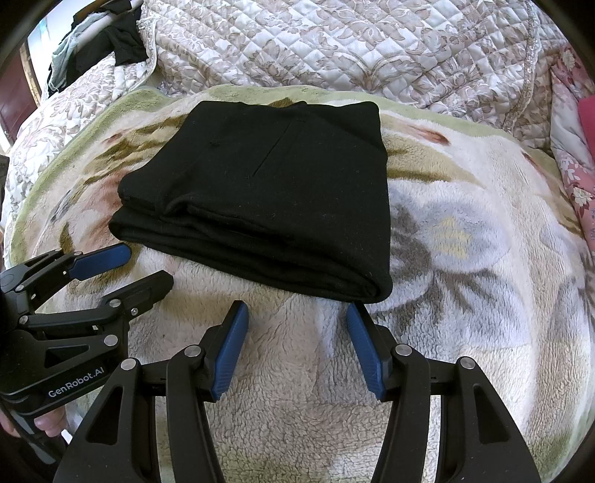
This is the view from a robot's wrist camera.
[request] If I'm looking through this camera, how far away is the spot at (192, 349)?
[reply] 7.4cm
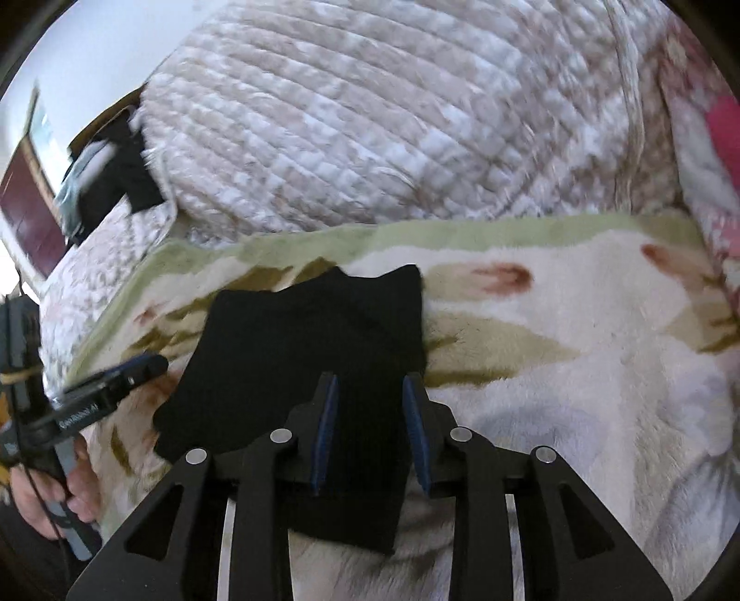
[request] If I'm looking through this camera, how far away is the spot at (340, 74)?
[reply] 27.8cm
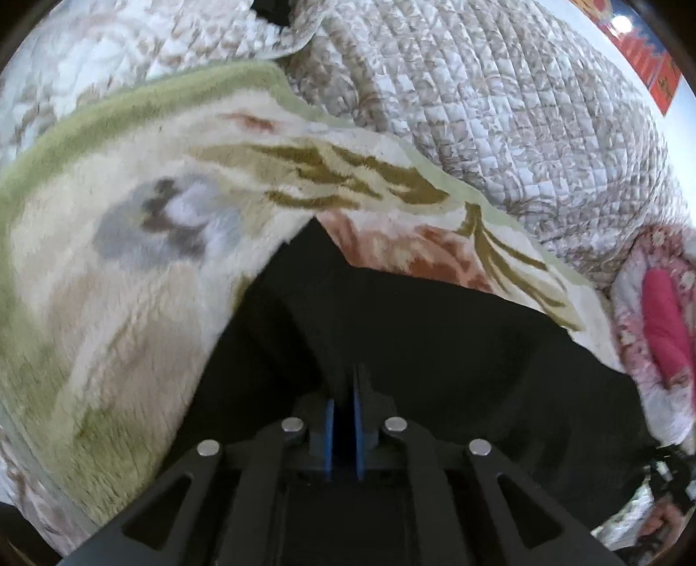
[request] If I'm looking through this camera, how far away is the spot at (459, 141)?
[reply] 37.8cm
